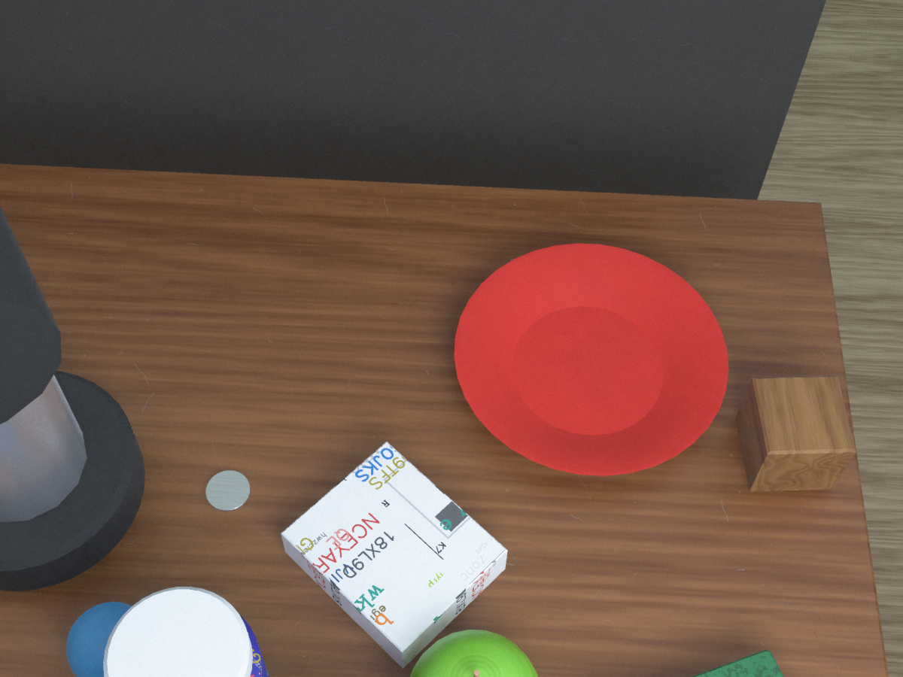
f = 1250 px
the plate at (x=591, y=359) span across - 16 cm
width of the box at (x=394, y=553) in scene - 9 cm
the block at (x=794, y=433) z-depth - 66 cm
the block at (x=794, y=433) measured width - 6 cm
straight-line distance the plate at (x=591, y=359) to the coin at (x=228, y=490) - 22 cm
